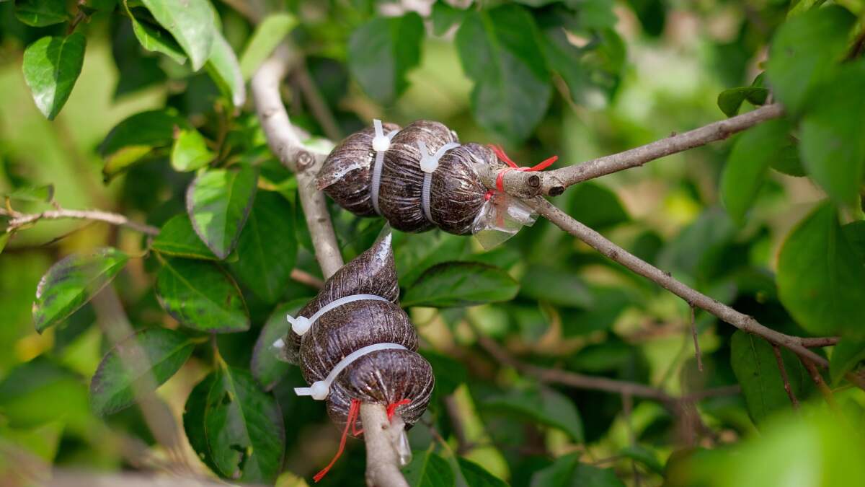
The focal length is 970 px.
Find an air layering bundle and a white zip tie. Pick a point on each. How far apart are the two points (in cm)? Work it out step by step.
Air layering bundle: pixel (423, 182), depth ~ 44.5 cm
White zip tie: pixel (325, 384), depth ~ 40.7 cm
Gap across the image ~ 9.6 cm
Depth gap = 44.5 - 40.7 = 3.8 cm
Straight-line distance = sqrt(gap across the image**2 + depth gap**2) = sqrt(9.6**2 + 3.8**2) = 10.3 cm
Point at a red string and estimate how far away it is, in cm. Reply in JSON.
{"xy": [355, 430], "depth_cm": 40.8}
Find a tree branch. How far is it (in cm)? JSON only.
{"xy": [623, 159], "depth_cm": 39.2}
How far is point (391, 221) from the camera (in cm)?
46.3
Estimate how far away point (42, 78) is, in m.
0.460
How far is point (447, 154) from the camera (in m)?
0.443
